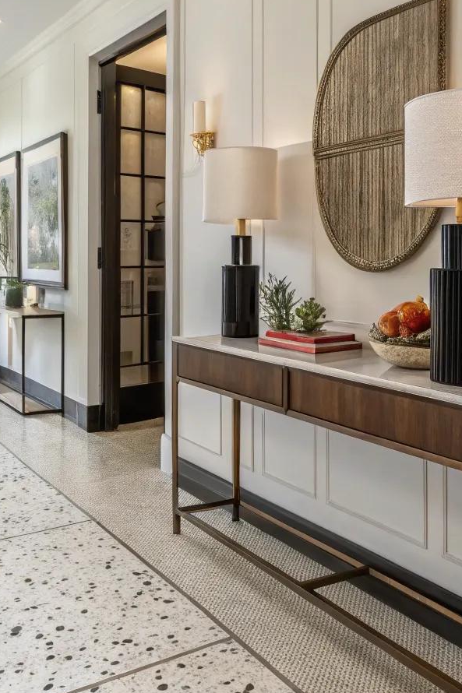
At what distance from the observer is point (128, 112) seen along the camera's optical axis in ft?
15.3

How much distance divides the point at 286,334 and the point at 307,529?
0.88 meters

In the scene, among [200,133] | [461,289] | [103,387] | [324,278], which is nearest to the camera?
[461,289]

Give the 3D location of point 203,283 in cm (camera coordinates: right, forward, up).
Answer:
(-14, 339, 32)

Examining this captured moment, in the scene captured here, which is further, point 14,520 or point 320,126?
point 14,520

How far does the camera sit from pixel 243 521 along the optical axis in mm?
3158

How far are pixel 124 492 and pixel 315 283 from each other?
1.55 metres

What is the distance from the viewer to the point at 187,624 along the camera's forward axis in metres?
2.33

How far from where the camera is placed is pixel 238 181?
2.64 metres

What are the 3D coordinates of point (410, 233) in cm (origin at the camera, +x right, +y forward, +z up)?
(59, 226, 37)

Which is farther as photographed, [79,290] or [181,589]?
[79,290]

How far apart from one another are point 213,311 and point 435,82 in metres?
1.57

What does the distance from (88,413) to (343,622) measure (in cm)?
292

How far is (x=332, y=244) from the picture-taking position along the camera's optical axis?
2.59 m

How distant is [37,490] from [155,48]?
10.0ft

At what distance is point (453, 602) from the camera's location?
2261mm

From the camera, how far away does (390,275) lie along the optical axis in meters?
2.38

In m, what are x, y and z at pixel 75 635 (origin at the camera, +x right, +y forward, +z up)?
(-0.49, 2.24, -0.90)

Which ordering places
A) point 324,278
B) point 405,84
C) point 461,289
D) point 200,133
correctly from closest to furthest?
point 461,289
point 405,84
point 324,278
point 200,133

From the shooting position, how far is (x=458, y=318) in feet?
5.91

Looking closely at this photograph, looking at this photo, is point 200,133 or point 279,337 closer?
point 279,337

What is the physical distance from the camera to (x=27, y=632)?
2247 mm

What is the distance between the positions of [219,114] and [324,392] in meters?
1.66
